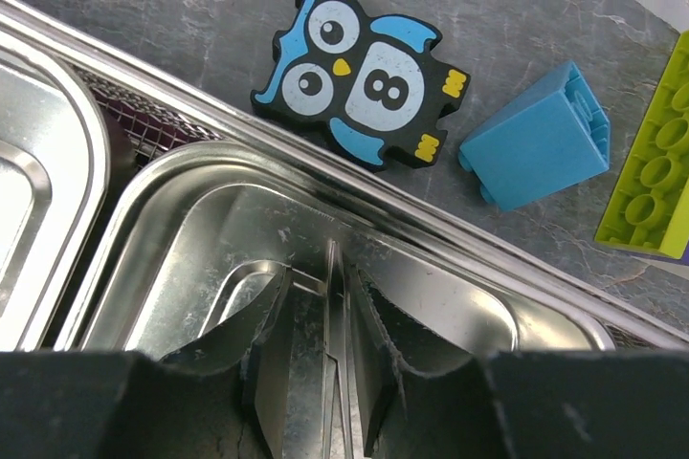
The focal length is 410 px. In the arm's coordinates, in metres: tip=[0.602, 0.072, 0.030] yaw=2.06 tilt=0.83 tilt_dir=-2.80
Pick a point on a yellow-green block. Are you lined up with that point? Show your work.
Yellow-green block: at (681, 142)
Spot straight below the gripper: (318, 273)
Offset right in the picture ≈ 0.135 m
Offset up in the picture ≈ 0.050 m
Picture right, in the arm's axes = (cos(yaw), sin(yaw)) = (cos(2.06), sin(2.06)) = (-0.470, 0.883)
Picture up, in the arm's axes = (-sin(yaw), cos(yaw)) = (-0.883, -0.470)
Move = offset right × picture right + offset up × picture up = 0.135 × (-0.470, 0.883) + 0.050 × (-0.883, -0.470) = (-0.108, 0.096) m
Goal = tip + move = (0.602, 0.072) + (-0.108, 0.096) = (0.494, 0.168) m
Length of the move = √((-0.108)² + 0.096²) = 0.144 m
Lined up (within 0.02 m)? 0.144 ≥ 0.02, so no
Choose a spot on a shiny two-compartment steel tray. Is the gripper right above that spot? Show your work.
Shiny two-compartment steel tray: at (13, 131)
Spot straight below the gripper: (318, 273)
Offset right in the picture ≈ -0.105 m
Offset up in the picture ≈ 0.051 m
Picture right, in the arm's axes = (cos(yaw), sin(yaw)) = (cos(2.06), sin(2.06)) = (-0.470, 0.883)
Picture up, in the arm's axes = (-sin(yaw), cos(yaw)) = (-0.883, -0.470)
Move = offset right × picture right + offset up × picture up = -0.105 × (-0.470, 0.883) + 0.051 × (-0.883, -0.470) = (0.004, -0.117) m
Goal = tip + move = (0.602, 0.072) + (0.004, -0.117) = (0.606, -0.045) m
Length of the move = √(0.004² + (-0.117)²) = 0.117 m
Lined up (within 0.02 m)? 0.117 ≥ 0.02, so no
